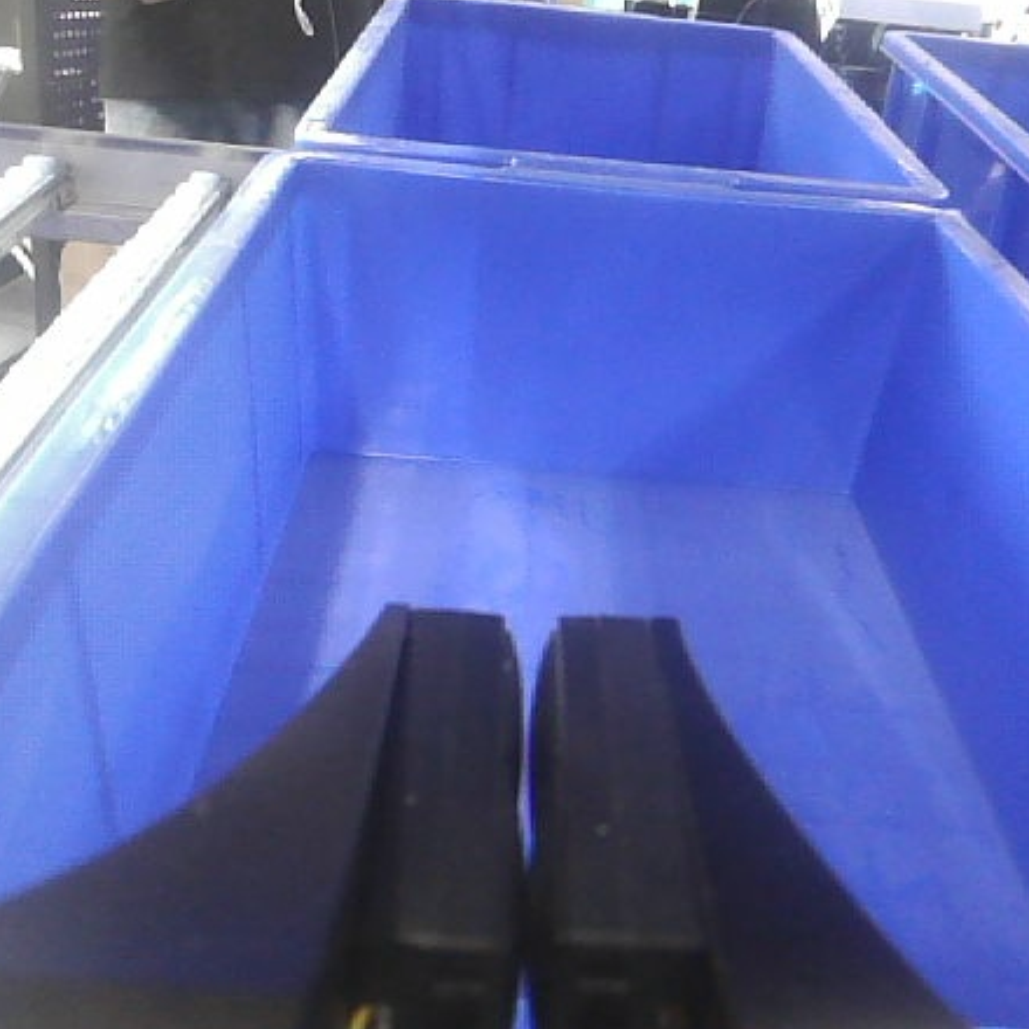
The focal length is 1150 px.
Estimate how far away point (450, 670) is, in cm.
10.3
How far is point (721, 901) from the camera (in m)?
0.07
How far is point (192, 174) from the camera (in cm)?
103.7
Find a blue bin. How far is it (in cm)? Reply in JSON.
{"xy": [466, 80], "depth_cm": 99.6}
